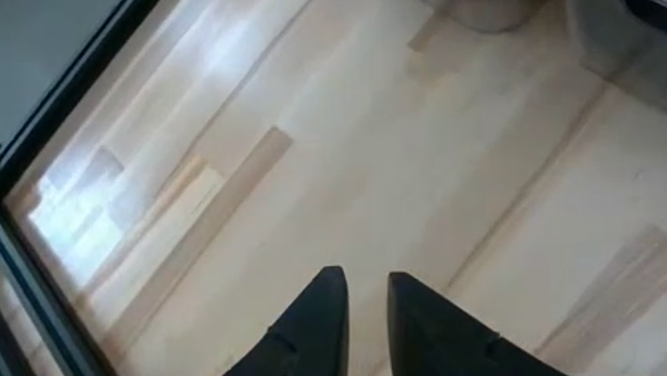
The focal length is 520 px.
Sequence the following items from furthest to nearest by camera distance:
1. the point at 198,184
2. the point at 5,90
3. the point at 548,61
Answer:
1. the point at 5,90
2. the point at 198,184
3. the point at 548,61

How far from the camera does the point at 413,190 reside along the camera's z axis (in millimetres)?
313

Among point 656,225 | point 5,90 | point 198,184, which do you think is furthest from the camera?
point 5,90

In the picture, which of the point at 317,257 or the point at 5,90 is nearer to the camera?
the point at 317,257

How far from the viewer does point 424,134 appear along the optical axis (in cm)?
32.2

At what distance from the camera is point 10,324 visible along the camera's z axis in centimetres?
39.9

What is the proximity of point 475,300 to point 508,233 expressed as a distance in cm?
4.1

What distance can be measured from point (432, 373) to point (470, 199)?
0.233 m

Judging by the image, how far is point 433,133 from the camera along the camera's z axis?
31.9 cm

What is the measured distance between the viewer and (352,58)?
359mm

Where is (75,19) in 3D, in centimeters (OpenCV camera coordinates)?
(-106.3, -69.2, 211.2)

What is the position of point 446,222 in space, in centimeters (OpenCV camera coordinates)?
(6.5, 2.0, 30.0)

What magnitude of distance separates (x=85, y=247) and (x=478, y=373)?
0.402m

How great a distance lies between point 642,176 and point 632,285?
0.057 metres

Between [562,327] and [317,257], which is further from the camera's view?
[317,257]

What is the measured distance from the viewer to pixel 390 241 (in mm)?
309

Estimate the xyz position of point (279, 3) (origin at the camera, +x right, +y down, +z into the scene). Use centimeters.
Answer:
(-4.2, -14.2, 40.0)

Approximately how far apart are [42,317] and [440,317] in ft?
1.249

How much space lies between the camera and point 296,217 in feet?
1.110

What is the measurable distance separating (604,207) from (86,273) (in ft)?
1.181

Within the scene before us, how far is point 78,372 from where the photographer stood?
0.350 metres

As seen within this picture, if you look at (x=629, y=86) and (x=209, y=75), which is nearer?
(x=629, y=86)

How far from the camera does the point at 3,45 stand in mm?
2267
